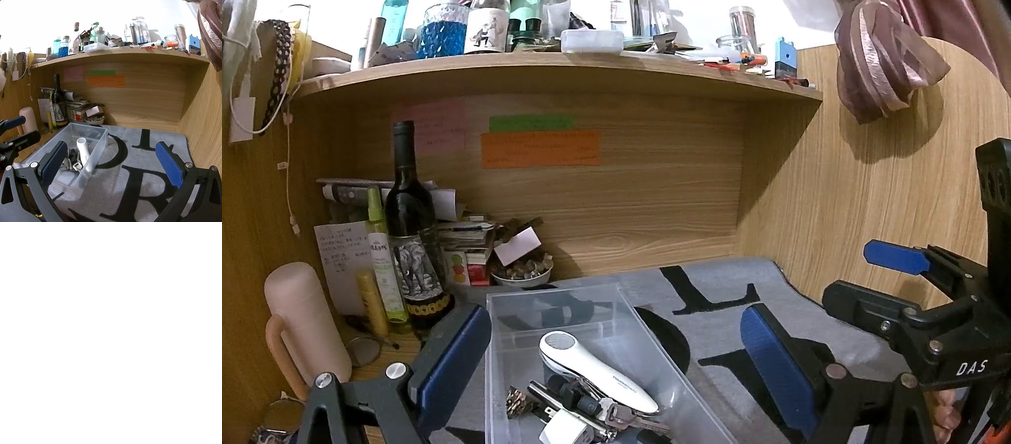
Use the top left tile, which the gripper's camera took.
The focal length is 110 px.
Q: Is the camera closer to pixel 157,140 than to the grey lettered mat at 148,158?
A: no
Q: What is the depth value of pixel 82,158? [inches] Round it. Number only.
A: 12
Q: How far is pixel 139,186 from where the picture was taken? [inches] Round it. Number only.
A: 9
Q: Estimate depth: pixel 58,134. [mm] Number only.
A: 339
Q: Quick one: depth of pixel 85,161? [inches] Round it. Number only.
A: 11
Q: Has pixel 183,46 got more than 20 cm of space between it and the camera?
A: yes
